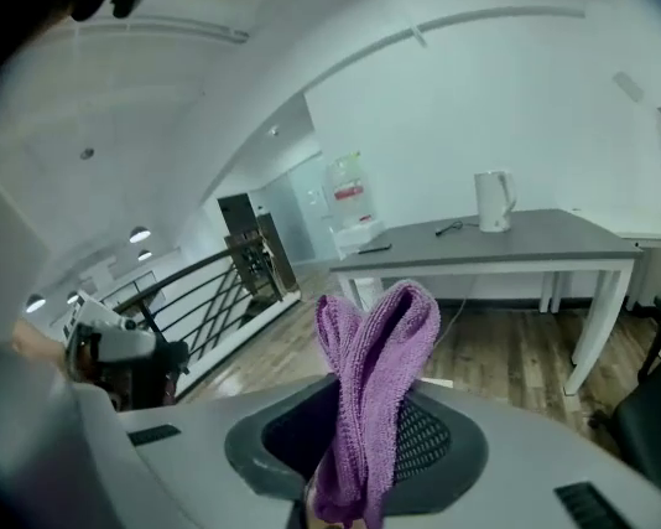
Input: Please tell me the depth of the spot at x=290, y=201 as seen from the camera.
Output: Roughly 4.586 m.
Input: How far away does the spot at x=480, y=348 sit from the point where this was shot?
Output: Roughly 0.863 m.
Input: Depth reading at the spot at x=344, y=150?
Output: Roughly 1.393 m.
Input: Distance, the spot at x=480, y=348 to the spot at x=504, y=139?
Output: Roughly 1.318 m.
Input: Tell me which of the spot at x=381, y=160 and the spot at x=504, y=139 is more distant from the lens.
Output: The spot at x=381, y=160.
